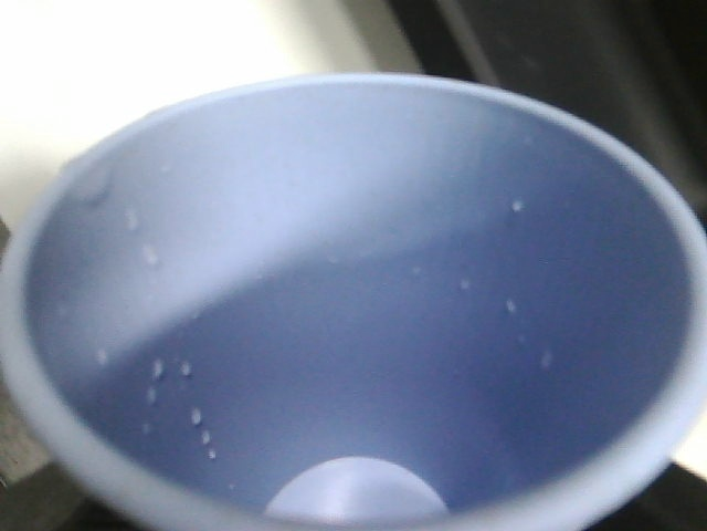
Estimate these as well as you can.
Question: Given the surface at (230, 371) and the surface at (171, 449), return the one closer to the camera.
A. the surface at (230, 371) B. the surface at (171, 449)
Answer: B. the surface at (171, 449)

Question: Work out how far the surface at (500, 29) is from the surface at (292, 462).
A. 6.4 cm B. 22.9 cm C. 3.4 cm D. 12.1 cm
Answer: B. 22.9 cm

Question: what is distance of the surface at (292, 462) to the camera
A. 22.6 cm B. 13.6 cm
Answer: B. 13.6 cm

Question: The surface at (122, 377) is how far from the camera?
A. 17.6 cm B. 8.3 cm
Answer: B. 8.3 cm

